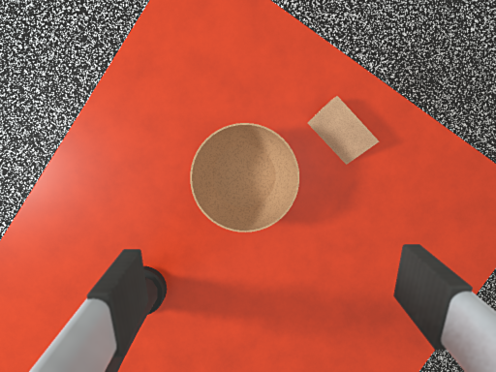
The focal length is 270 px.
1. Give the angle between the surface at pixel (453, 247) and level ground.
Approximately 0°.
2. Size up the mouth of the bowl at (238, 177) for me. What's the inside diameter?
Approximately 7 inches.
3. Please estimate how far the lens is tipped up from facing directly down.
Approximately 5°.
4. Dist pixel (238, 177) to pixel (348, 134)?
Approximately 8 inches.
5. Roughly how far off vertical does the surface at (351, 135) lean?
Approximately 55°.
